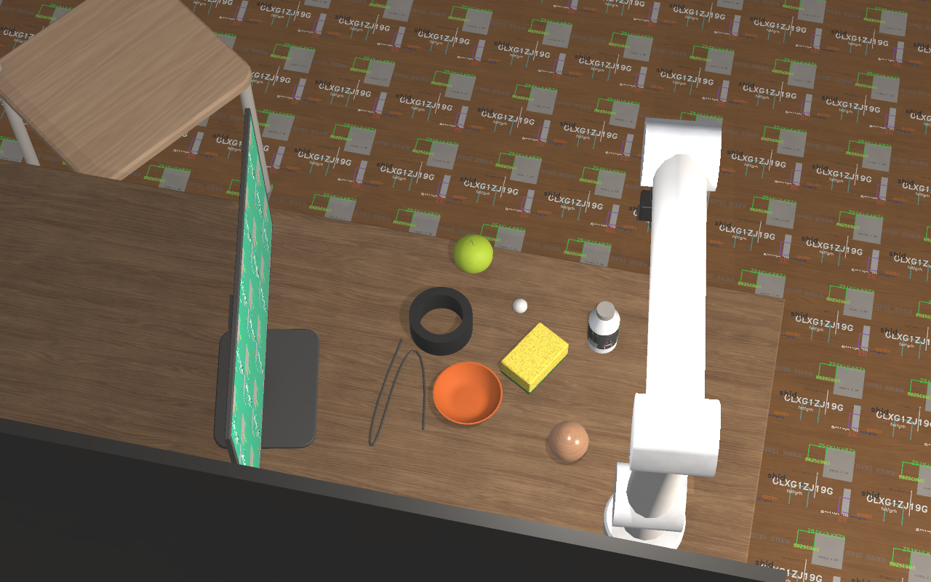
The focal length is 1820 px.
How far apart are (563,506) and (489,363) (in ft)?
0.939

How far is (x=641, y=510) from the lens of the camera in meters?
2.748

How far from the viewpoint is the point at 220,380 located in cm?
306.4

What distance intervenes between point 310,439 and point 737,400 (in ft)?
2.345

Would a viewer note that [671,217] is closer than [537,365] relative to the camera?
Yes

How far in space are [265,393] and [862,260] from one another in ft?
5.693

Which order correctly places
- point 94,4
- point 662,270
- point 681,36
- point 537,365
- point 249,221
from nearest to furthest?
point 662,270
point 249,221
point 537,365
point 94,4
point 681,36

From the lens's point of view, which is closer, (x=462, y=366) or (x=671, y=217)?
(x=671, y=217)

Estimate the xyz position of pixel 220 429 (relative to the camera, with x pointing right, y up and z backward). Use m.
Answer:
(-0.406, -0.230, -3.020)

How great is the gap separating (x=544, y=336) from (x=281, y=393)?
0.451 metres

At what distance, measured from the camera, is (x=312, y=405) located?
3.040 meters

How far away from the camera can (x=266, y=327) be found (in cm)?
302.4

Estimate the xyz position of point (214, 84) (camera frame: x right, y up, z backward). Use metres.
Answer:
(-0.541, 0.444, -3.922)

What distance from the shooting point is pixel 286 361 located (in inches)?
121.28

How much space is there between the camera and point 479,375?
305.8 centimetres

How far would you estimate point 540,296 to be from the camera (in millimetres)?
3148

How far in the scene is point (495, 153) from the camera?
4379 mm
